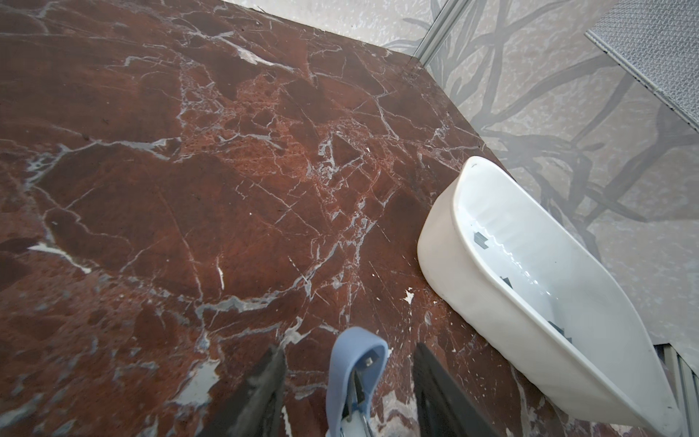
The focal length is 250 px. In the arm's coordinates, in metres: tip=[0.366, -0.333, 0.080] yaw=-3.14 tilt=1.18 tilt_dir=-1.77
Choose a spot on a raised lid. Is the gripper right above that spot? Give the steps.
Raised lid: pixel (355, 363)
Going straight down, the gripper lands at: (293, 381)
Gap right in the image ~ 0.011 m
Gap up in the image ~ 0.001 m
Image right, in the arm's axes = (cos(yaw), sin(yaw)) = (cos(-3.14), sin(-3.14)) = (-1.000, -0.002)
Image up, in the arm's axes = (-sin(yaw), cos(yaw)) = (0.002, -1.000)
Move = gap right * image right + gap up * image up = 0.011 * (-1.000, -0.002) + 0.001 * (0.002, -1.000) = (-0.011, -0.001) m
Goal = tip + move = (0.366, -0.333) + (-0.011, -0.001) = (0.355, -0.334) m
Distance to move = sqrt((-0.011)**2 + (-0.001)**2) = 0.011 m
Lined up (within 0.02 m)? 0.011 < 0.02, so yes
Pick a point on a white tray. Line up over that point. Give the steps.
White tray: pixel (446, 242)
Going straight down, the gripper lands at: (293, 381)
Gap right in the image ~ 0.097 m
Gap up in the image ~ 0.087 m
Image right, in the arm's axes = (cos(yaw), sin(yaw)) = (cos(-3.14), sin(-3.14)) = (-1.000, -0.002)
Image up, in the arm's axes = (-sin(yaw), cos(yaw)) = (0.002, -1.000)
Move = gap right * image right + gap up * image up = 0.097 * (-1.000, -0.002) + 0.087 * (0.002, -1.000) = (-0.097, -0.087) m
Goal = tip + move = (0.366, -0.333) + (-0.097, -0.087) = (0.269, -0.420) m
Distance to move = sqrt((-0.097)**2 + (-0.087)**2) = 0.130 m
Lined up to begin with (within 0.02 m)? 0.130 >= 0.02, so no
